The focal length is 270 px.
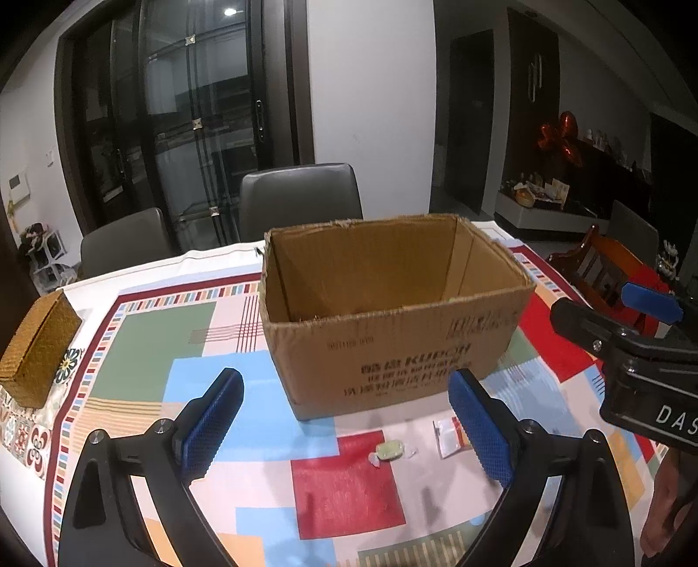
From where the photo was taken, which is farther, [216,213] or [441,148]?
[441,148]

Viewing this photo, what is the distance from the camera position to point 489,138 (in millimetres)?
1997

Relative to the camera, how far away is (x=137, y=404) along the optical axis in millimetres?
258

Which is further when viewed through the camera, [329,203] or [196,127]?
[196,127]

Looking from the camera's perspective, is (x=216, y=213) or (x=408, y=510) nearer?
(x=408, y=510)

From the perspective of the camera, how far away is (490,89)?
1.699 m

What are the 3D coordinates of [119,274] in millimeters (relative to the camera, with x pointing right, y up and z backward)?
(-609, 59, -529)

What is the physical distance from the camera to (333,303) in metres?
0.344

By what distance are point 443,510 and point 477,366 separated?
15.3 cm

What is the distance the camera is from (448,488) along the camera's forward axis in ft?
0.633

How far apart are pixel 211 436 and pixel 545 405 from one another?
0.347 meters

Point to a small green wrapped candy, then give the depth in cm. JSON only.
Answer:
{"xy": [389, 450], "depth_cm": 22.4}

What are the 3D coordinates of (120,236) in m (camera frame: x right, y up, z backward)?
(-0.655, 0.175, -0.561)

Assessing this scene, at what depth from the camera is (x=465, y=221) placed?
0.950 ft

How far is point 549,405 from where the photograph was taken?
241 mm

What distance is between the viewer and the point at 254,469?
214 mm

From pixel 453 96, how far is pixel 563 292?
10.511 ft

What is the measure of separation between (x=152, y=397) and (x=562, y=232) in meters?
3.041

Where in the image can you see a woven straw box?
(37, 349)

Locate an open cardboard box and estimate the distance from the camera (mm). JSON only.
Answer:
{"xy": [393, 349], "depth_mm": 198}

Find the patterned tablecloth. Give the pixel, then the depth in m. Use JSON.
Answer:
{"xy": [144, 349], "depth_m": 0.334}

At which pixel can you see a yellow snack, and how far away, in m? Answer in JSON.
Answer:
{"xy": [449, 432], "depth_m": 0.232}
